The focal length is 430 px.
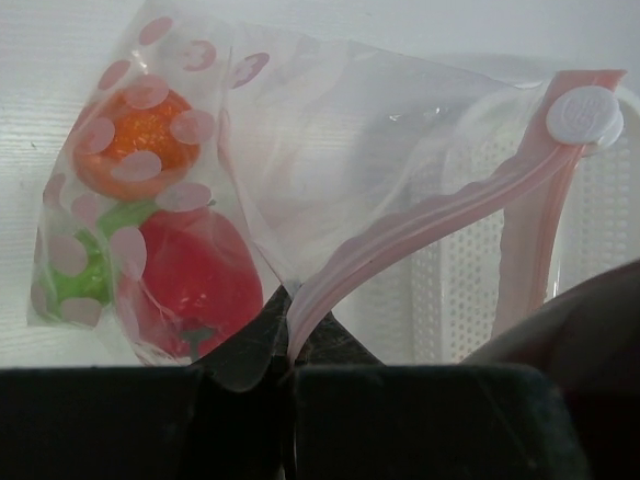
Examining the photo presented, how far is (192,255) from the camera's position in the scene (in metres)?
0.241

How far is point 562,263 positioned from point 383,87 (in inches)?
11.47

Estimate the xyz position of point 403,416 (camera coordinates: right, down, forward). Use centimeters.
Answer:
(0.6, 1.3, 3.1)

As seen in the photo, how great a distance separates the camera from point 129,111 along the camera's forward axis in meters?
0.277

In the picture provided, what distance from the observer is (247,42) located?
32.8 cm

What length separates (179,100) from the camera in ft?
0.981

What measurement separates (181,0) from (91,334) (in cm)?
25.7

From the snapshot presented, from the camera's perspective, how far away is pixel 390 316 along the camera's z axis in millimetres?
417

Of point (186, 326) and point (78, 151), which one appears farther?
point (78, 151)

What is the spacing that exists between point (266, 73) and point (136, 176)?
0.140 metres

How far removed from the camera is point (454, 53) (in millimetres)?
393

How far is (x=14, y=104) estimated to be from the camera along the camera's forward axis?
0.923ft

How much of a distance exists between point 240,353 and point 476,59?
40.6 centimetres

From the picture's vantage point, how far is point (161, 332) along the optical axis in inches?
9.41

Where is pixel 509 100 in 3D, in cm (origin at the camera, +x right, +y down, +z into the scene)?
(17.5, -12.9, 39.5)

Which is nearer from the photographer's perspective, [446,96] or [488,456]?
[488,456]

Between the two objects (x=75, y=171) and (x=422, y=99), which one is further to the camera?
(x=422, y=99)

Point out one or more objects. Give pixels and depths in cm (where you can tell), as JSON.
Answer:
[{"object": "white slider", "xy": [583, 114]}, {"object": "pumpkin", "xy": [139, 139], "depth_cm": 27.0}, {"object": "zipper", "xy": [424, 232]}, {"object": "pod", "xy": [79, 282], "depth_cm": 27.7}, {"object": "pepper", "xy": [189, 287], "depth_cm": 23.5}]
